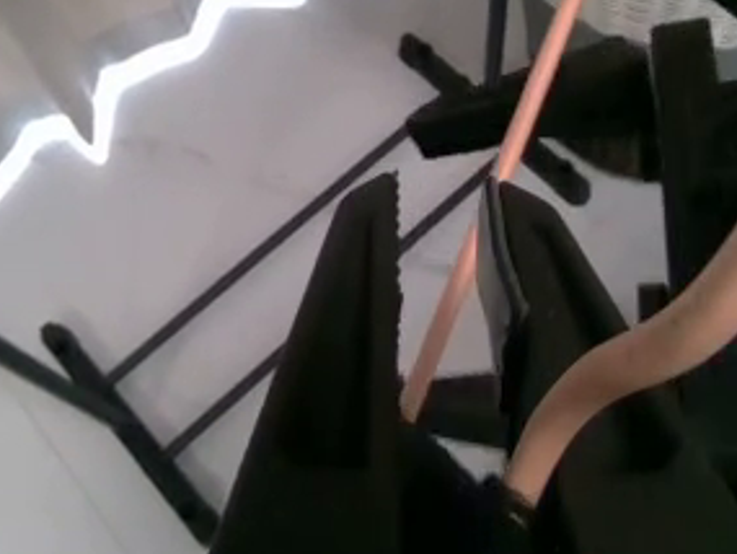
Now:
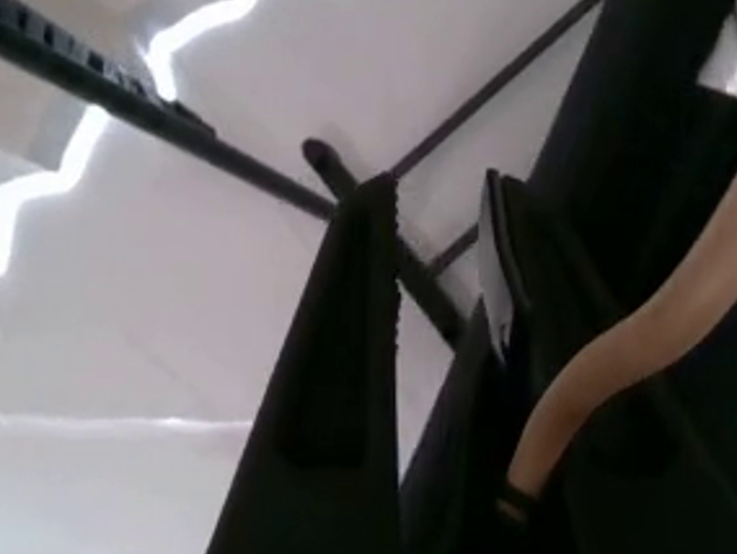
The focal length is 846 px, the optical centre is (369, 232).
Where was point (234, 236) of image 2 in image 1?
out of view
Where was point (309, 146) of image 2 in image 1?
[48, 330]
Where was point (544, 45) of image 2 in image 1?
[285, 234]
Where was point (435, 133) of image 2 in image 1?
[177, 322]
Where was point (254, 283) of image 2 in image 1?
out of view
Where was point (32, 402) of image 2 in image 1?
out of view
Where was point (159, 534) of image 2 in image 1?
out of view
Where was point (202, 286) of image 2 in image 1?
out of view
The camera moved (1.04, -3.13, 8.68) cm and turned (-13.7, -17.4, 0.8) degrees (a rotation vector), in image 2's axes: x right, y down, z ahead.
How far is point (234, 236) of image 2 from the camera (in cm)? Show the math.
Same point in image 1: out of view, so can't triangulate
Depth by eye ≈ 126.3 cm
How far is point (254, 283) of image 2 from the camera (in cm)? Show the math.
Same point in image 1: out of view, so can't triangulate
Depth by eye ≈ 123.9 cm
